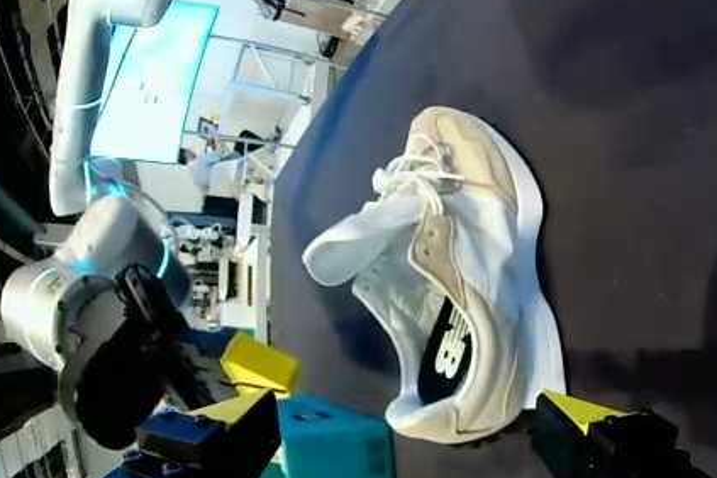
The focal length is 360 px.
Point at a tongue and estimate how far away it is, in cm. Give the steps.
Location: (351, 243)
Edges: (311, 272), (422, 198)
Span in pixels = sqrt((422 - 311)^2 + (272 - 198)^2) = 133 px
True span ≈ 8.7 cm
Depth = focal length * true span / span in pixels = 360 * 8.7 / 133 = 23.5 cm
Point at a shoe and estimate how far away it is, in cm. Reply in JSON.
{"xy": [438, 253], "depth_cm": 21.8}
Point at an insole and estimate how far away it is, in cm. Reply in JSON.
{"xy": [446, 361], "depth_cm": 23.6}
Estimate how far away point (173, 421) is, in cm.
6.5
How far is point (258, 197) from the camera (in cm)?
408.3
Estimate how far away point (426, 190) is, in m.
0.236
